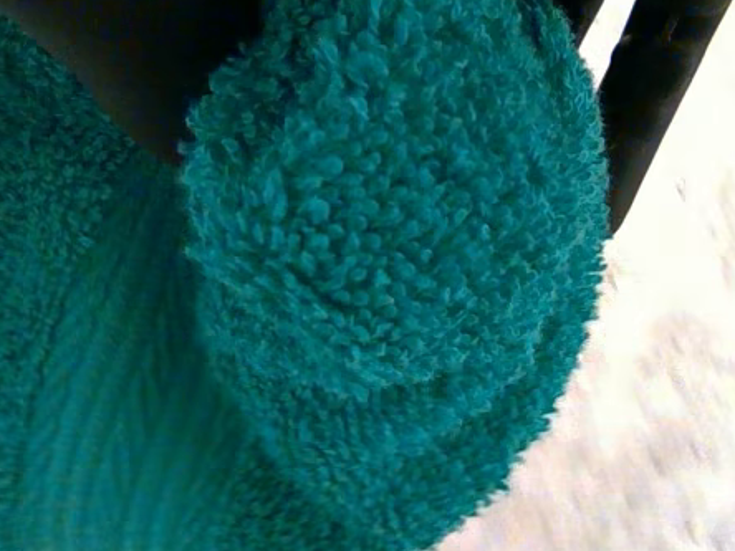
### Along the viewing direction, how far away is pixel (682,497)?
20.0 in.

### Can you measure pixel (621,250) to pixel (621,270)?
0.8 in.

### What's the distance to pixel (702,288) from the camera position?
22.8 in.

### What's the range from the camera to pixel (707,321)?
22.3 in.

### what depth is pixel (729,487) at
20.2 in.

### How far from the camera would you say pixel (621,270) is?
22.9 in.

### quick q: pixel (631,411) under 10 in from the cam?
No.

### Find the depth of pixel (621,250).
23.2 in.

